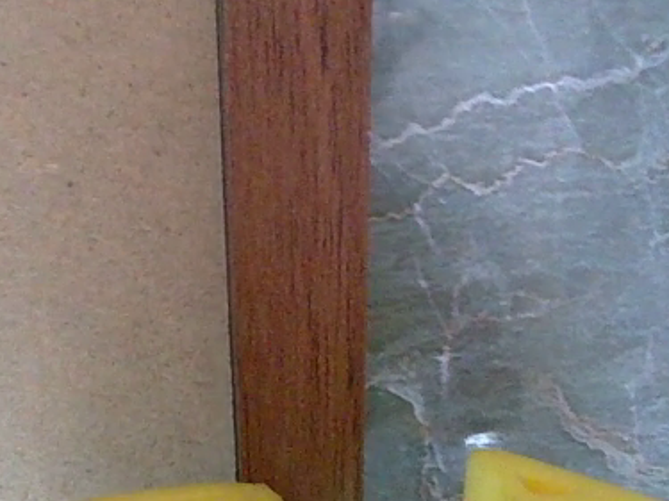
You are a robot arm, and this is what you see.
Question: How far away from the viewer does the spot at [530, 202] sit? Tell me briefly.
Answer: About 3.7 inches from the camera.

Question: What's the depth of the spot at [327, 261] in this frame? Tell me briefly.
Answer: Estimated at 3.3 inches.

Question: What depth would a depth sensor at the camera report for the spot at [209, 114]? Tell me briefly.
Answer: 3.4 inches, roughly.

Question: what is distance of the spot at [297, 309] to the camera
Tell me briefly.
Answer: Depth: 3.4 inches.

Question: What's the z-distance of the spot at [354, 6] from the camera? Tell me briefly.
Answer: 3.0 inches from the camera.

